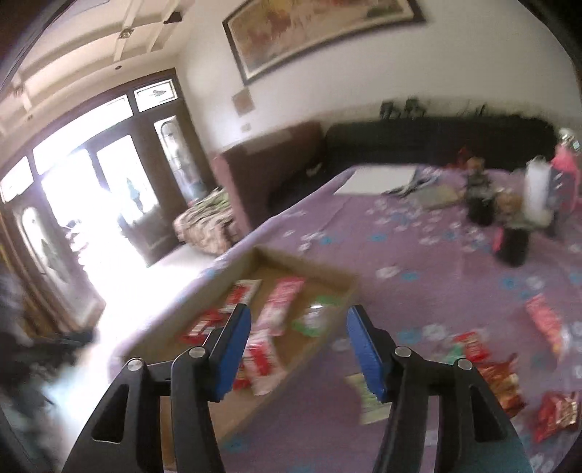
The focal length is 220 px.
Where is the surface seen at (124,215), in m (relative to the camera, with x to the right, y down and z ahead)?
(-2.280, -0.458, 2.290)

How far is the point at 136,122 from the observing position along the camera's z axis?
2094mm

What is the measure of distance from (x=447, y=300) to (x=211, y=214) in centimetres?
211.7

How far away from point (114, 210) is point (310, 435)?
3208 millimetres

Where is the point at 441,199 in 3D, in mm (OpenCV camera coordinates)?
(299, -106, 387)

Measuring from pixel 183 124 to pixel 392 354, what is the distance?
11.852 feet

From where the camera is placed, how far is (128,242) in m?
2.403

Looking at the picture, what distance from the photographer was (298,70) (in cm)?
150.8

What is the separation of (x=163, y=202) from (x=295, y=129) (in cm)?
216.8

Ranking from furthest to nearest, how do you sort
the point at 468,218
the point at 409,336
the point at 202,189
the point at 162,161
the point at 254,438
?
the point at 202,189
the point at 162,161
the point at 468,218
the point at 409,336
the point at 254,438

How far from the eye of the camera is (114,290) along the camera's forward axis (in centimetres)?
228.1

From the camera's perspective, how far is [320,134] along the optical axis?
1.732 metres

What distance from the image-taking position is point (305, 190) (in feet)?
4.692

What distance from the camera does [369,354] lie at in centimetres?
7.8

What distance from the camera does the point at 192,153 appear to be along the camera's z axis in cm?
285.6

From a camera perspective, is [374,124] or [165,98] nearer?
[374,124]

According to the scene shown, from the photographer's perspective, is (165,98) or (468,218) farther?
(165,98)

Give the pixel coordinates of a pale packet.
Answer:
[367,397]
